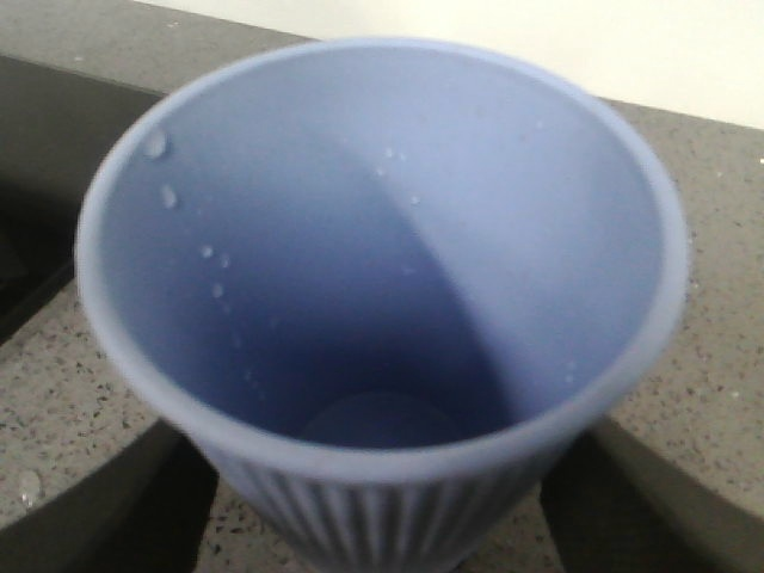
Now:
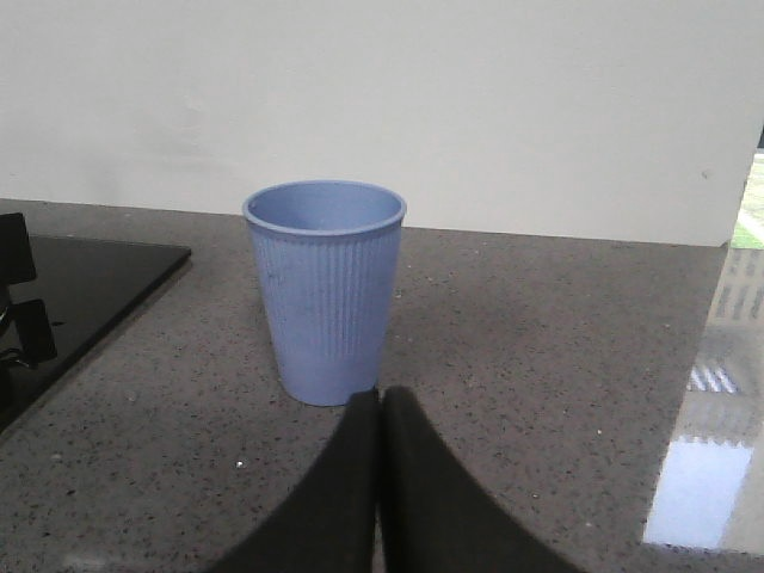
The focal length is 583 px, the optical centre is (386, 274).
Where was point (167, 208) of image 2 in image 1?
[228, 20]
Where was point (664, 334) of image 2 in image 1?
out of view
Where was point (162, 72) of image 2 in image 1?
out of view
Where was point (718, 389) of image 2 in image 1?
out of view
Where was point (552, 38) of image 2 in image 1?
out of view
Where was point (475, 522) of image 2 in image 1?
on the gripper
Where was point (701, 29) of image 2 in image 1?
out of view
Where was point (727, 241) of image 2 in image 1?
out of view
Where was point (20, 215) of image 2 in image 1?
out of view
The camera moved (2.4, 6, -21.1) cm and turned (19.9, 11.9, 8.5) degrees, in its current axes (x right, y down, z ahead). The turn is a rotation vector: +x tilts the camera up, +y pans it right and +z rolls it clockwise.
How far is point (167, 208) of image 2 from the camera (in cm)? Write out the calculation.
In image 1: (228, 20)
Lens distortion: small
Without the rotation = (228, 20) rotated by (-19.9, -11.9, -8.5) degrees = (84, 260)
Shift in x = 84 - 167 = -83 px
Pixels from centre = 84 - 386 = -302 px
Depth = (focal length * move right - pixels from centre * move ahead) / shift = (583 * 2.4 - (-302) * (-21.1)) / (-83) = (1399.2 - 6372.2) / (-83) = -4973 / (-83) = 59.9 cm
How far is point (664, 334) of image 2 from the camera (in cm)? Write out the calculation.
In image 1: out of view, so can't triangulate
Estimated depth ≈ 39.6 cm
